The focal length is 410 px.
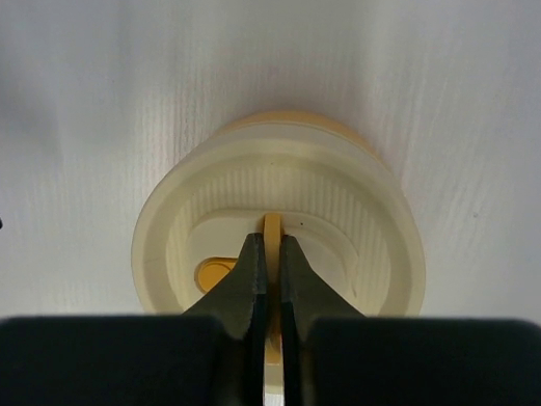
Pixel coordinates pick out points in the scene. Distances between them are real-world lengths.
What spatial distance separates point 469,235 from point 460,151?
0.156 ft

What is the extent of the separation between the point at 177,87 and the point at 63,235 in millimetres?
113

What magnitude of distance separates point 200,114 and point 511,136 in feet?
0.499

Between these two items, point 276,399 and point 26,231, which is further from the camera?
point 276,399

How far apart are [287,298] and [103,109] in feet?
0.532

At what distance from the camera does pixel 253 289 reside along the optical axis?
0.312ft

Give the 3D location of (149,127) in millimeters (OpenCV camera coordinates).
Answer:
(-62, -39, 208)

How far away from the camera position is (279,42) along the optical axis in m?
0.186

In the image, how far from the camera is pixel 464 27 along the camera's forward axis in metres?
0.176

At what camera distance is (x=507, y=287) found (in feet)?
0.733

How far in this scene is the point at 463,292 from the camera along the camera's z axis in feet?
0.746

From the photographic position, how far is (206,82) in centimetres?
19.6

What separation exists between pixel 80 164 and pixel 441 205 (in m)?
0.193

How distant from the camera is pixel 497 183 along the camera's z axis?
201 mm

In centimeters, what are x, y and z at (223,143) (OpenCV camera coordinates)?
(-1.6, -2.1, 14.1)

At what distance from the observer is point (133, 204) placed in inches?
8.89

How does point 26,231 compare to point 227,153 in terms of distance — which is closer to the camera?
point 227,153

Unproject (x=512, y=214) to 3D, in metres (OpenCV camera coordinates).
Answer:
(0.126, 0.006, 0.207)

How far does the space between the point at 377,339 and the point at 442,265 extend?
20.9 cm

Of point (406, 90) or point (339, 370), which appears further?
point (406, 90)

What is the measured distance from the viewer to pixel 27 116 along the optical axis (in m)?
0.212

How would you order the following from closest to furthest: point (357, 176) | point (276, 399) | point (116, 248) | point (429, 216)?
point (357, 176)
point (429, 216)
point (116, 248)
point (276, 399)

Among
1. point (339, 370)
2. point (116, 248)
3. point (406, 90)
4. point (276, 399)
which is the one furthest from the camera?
point (276, 399)
